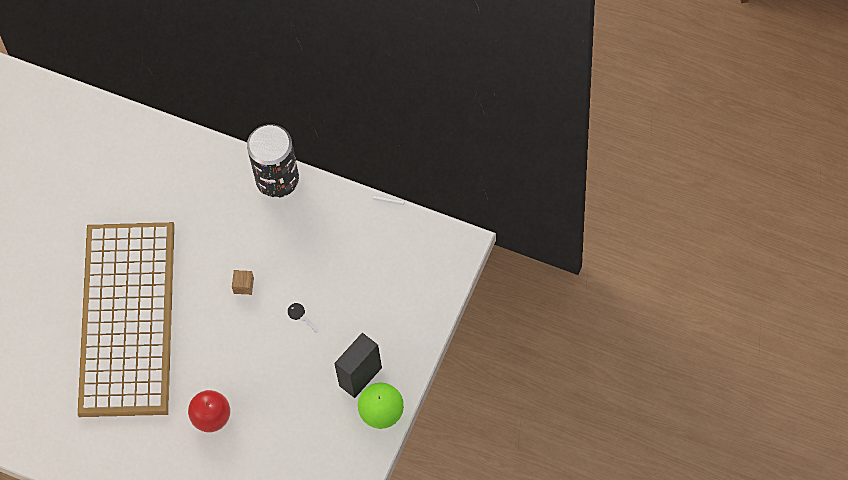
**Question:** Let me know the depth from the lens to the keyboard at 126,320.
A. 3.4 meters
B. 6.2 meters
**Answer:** A.

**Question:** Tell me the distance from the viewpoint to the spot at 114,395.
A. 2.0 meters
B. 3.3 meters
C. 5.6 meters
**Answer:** B.

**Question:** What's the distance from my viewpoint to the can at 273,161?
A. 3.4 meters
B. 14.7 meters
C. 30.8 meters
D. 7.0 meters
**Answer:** A.

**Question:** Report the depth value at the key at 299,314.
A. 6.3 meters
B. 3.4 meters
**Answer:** B.

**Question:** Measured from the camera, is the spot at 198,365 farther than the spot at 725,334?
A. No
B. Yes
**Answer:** A.

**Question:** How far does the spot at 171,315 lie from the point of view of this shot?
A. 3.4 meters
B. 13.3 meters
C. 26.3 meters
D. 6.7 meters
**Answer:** A.

